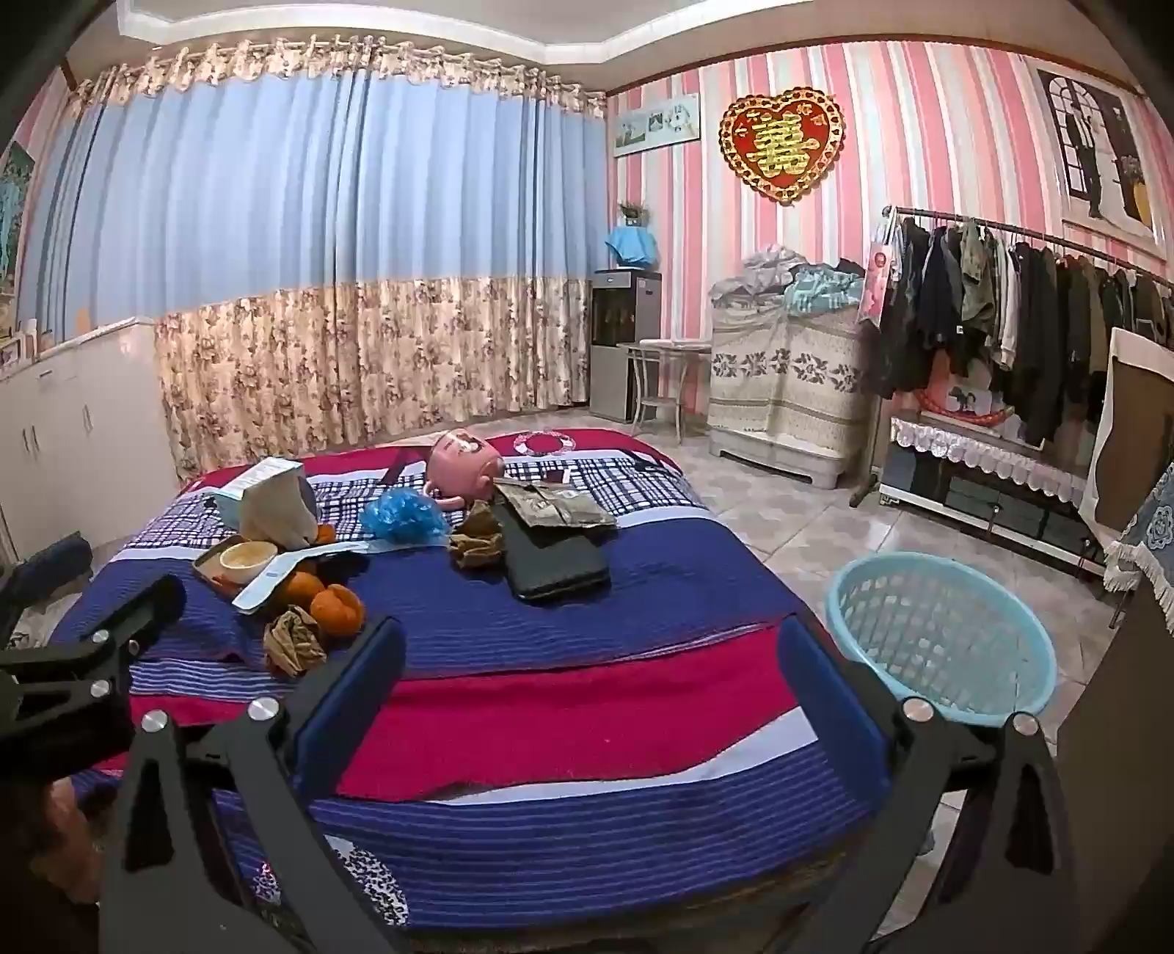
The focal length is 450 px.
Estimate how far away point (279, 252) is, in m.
1.71
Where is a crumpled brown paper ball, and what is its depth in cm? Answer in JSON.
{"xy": [295, 641], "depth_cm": 23.9}
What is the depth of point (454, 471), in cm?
47.6
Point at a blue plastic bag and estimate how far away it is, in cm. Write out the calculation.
Position in the image: (406, 515)
Edges: (403, 486), (403, 544)
Size in the image = 544 - 486 = 58 px
Physical size ≈ 5.6 cm
Distance = focal length * physical size / size in the image = 450 * 5.6 / 58 = 43.4 cm
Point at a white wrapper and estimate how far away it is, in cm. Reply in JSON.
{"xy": [274, 577], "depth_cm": 29.7}
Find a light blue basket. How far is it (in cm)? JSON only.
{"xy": [942, 635], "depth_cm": 37.3}
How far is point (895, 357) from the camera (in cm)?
143.8
